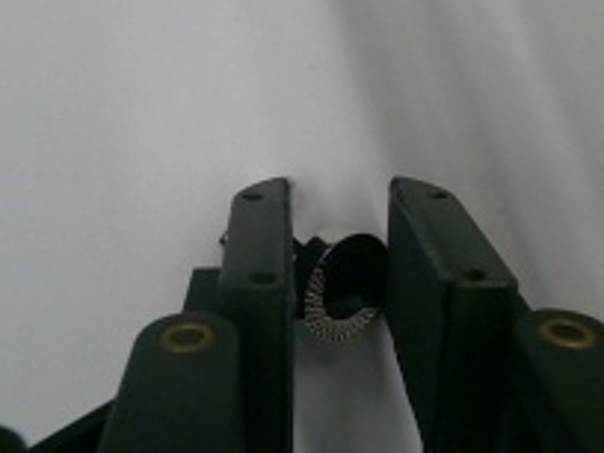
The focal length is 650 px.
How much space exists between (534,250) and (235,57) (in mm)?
66

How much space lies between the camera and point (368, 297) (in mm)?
93

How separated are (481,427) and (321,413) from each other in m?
0.039

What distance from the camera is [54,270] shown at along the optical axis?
117 millimetres

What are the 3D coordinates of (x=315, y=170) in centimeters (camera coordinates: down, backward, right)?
(-1.0, -11.9, 0.2)

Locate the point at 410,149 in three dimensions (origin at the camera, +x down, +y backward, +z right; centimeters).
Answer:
(-1.4, -11.8, 2.0)

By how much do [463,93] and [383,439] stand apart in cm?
6.3

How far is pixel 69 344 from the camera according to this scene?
114 millimetres

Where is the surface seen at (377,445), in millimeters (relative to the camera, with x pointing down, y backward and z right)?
(36, -109, 12)

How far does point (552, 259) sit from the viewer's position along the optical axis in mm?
113

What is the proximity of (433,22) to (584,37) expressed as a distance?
1.12 inches

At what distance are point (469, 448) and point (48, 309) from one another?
0.076 metres

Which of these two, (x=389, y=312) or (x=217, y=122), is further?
(x=217, y=122)

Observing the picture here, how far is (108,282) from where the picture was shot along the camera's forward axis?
4.57 inches

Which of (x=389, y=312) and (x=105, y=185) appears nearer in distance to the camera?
(x=389, y=312)

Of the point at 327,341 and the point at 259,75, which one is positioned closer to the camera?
the point at 327,341

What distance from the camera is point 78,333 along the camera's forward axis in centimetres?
11.5

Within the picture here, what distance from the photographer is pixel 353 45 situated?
123mm

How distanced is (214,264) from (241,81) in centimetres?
3.6

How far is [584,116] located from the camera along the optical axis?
118mm

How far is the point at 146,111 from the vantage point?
4.82 inches
